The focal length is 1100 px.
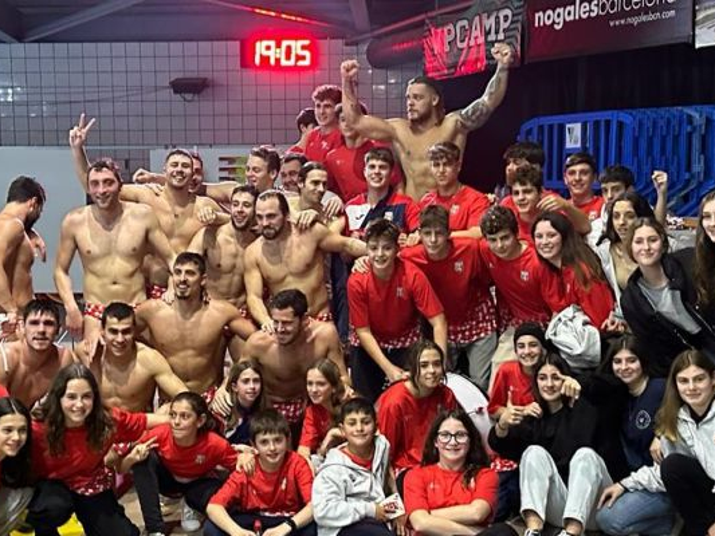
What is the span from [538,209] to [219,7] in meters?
8.82

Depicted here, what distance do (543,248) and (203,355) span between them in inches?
81.8

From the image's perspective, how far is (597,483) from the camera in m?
5.52

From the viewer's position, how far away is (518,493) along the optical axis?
581cm

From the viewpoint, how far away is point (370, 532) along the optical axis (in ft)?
17.5

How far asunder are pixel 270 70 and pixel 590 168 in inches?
300

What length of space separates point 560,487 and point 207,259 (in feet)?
9.04

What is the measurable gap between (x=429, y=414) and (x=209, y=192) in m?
3.33

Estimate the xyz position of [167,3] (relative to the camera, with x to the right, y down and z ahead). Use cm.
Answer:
(-242, -337, 1391)

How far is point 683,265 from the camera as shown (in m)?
5.50

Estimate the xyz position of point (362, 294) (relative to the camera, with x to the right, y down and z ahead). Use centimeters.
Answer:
(3, 15, 642)

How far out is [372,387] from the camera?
6.70 m

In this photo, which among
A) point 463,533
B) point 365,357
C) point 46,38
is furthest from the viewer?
point 46,38

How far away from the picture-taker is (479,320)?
21.9 feet

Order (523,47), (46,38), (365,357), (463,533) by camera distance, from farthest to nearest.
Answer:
1. (46,38)
2. (523,47)
3. (365,357)
4. (463,533)

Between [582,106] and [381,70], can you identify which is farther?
[381,70]

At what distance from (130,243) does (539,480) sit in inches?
119

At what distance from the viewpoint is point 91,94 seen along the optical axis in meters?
14.7

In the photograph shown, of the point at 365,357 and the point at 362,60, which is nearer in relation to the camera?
the point at 365,357

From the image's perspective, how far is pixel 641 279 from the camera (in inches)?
220

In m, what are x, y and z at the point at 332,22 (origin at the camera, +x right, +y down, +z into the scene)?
(-0.33, -3.14, 14.02)

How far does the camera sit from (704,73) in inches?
368

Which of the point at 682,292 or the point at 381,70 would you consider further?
the point at 381,70
